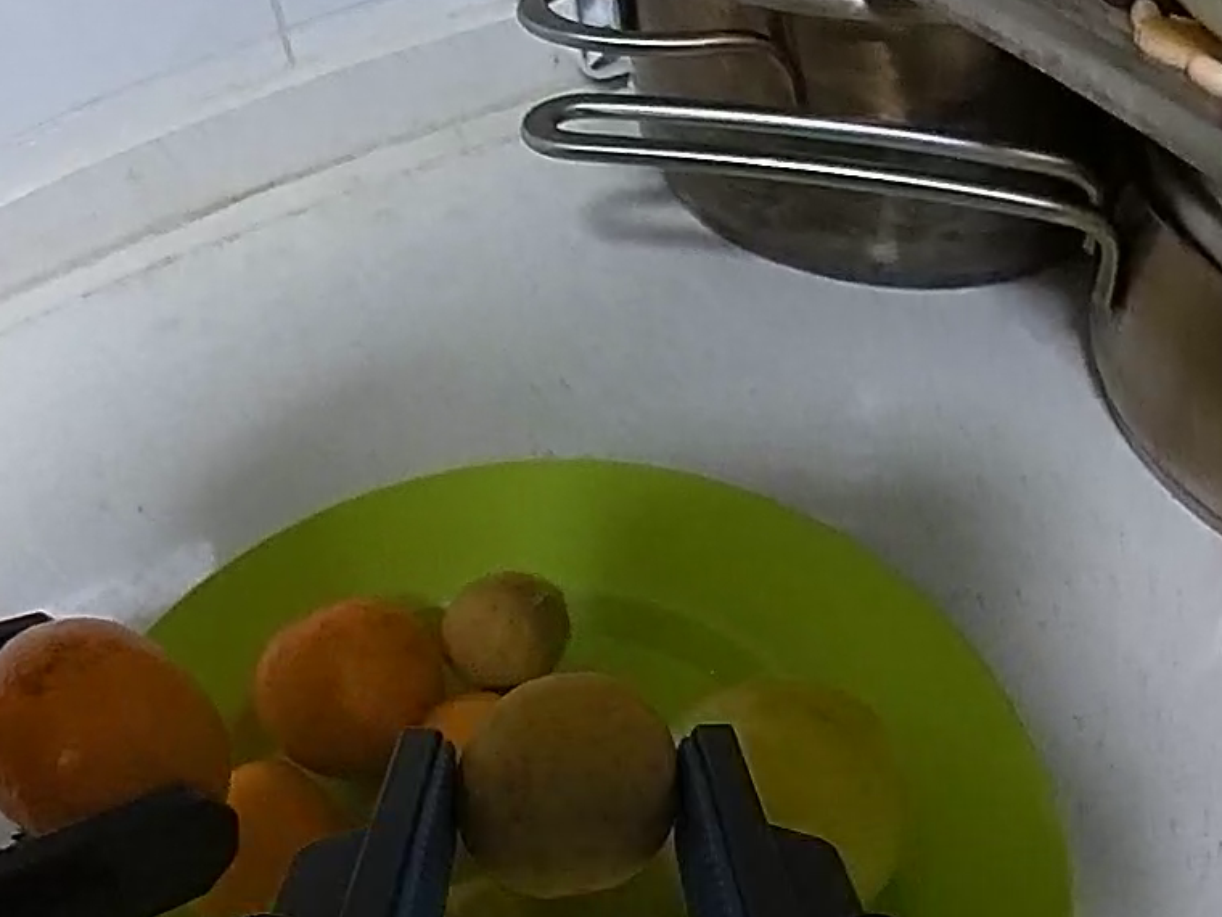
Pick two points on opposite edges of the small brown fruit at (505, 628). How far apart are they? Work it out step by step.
Actual size ≈ 2.8 cm
Edge pixels: (446, 652), (566, 605)
Apparent size = sqrt((566 - 446)^2 + (652 - 605)^2) = 129 px
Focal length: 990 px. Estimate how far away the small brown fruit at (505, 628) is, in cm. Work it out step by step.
Distance = focal length * actual size / apparent size = 990 * 2.8 / 129 = 21.5 cm
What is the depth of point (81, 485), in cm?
29.6
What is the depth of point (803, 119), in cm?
25.1
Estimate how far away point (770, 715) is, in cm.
16.1
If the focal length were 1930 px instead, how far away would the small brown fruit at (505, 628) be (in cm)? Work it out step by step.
Distance = focal length * actual size / apparent size = 1930 * 2.8 / 129 = 41.9 cm
